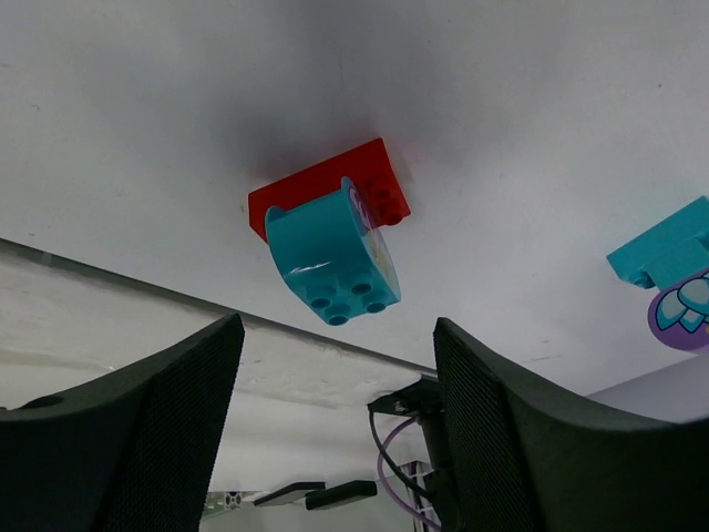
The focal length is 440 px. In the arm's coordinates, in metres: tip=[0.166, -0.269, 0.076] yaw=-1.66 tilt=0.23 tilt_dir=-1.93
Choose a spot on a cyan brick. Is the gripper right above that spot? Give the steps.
Cyan brick: pixel (332, 261)
Where the gripper would land: (330, 293)
Error right in the image ≈ 0.003 m
Error up in the image ≈ 0.013 m
Image right, in the arm's axes = (cos(yaw), sin(yaw)) = (cos(-1.66), sin(-1.66)) = (-0.089, -0.996)
Image up, in the arm's axes = (-sin(yaw), cos(yaw)) = (0.996, -0.089)
Move = error right * image right + error up * image up = 0.003 * (-0.089, -0.996) + 0.013 * (0.996, -0.089) = (0.013, -0.004) m
Goal = tip + move = (0.166, -0.269) + (0.013, -0.004) = (0.179, -0.273) m
Distance to move = sqrt(0.013^2 + (-0.004)^2) = 0.014 m
Lined up (within 0.02 m)? 0.014 < 0.02, so yes
